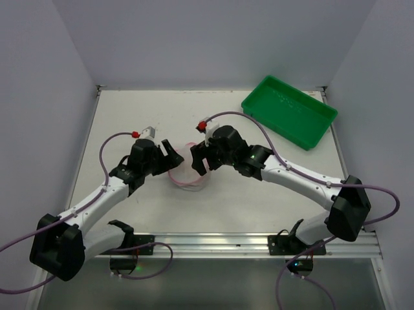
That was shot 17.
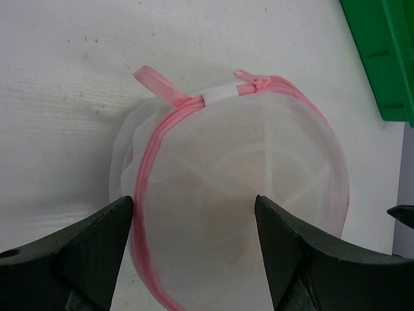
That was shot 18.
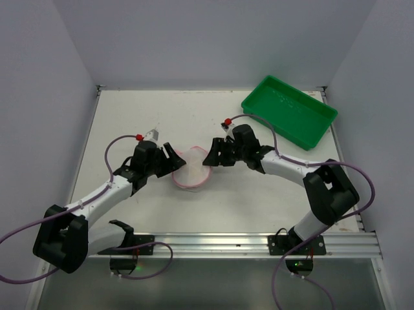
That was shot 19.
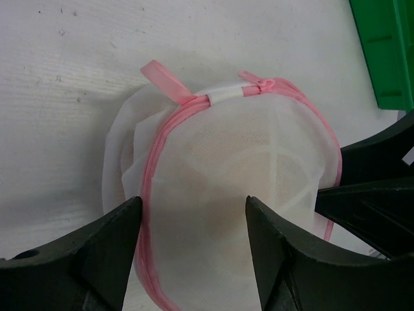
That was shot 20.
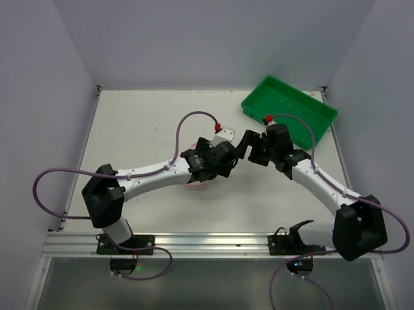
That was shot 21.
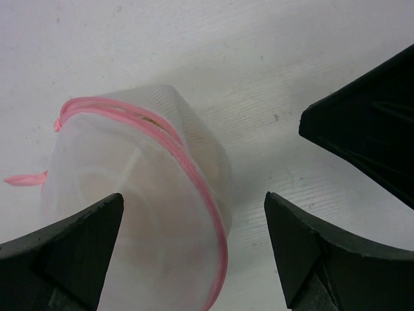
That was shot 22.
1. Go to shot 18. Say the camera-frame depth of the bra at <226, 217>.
0.150 m
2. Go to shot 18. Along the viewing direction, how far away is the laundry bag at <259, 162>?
0.155 m
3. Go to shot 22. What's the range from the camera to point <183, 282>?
0.143 m
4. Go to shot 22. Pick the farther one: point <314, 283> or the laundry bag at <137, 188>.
the laundry bag at <137, 188>
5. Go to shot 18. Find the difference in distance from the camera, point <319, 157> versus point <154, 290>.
0.030 m
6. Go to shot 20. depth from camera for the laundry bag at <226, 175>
0.150 m
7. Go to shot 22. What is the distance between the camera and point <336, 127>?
0.102 m
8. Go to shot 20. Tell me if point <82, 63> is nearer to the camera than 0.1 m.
no
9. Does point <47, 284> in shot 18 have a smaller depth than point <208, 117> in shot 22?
yes
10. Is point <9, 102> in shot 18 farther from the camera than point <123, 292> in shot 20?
yes
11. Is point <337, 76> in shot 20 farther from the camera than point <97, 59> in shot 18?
yes
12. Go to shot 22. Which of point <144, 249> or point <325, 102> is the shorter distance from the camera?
point <325, 102>
